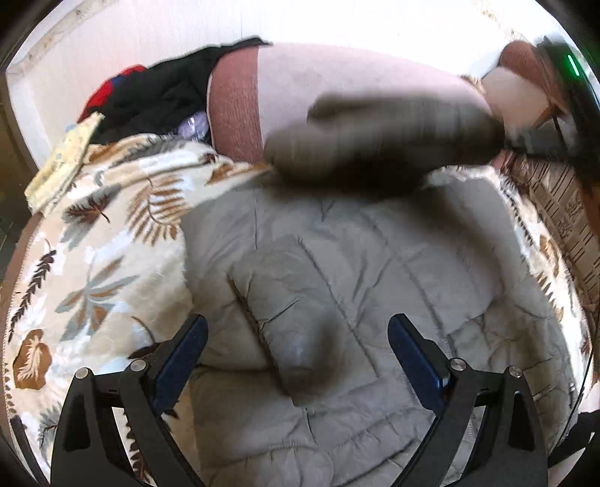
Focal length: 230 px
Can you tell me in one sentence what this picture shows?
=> Two black gripper arms with blue pads reach over a grey quilted garment spread on a patterned cover, while a blurred grey part of it appears to be in motion near the top.
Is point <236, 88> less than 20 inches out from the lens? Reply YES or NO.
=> YES
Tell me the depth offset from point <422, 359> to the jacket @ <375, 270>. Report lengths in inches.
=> 4.9
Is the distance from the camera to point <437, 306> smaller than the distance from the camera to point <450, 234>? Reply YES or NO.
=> YES
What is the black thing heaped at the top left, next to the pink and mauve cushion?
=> A pile of black fabric or clothing
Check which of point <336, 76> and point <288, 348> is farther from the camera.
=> point <336, 76>
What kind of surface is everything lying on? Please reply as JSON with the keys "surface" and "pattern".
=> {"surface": "fabric-covered bed or sofa", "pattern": "brown and grey leaves on a cream background"}
